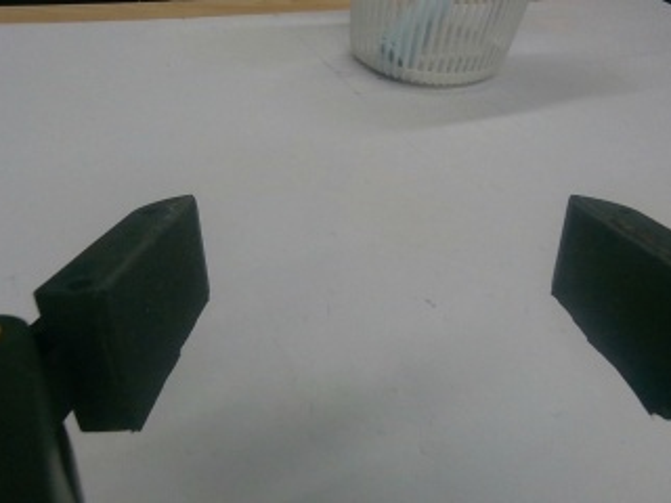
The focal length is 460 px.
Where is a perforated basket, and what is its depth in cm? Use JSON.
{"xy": [435, 42], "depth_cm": 30.6}
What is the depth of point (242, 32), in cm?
36.3
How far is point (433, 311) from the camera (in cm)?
18.7
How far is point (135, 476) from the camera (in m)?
0.130
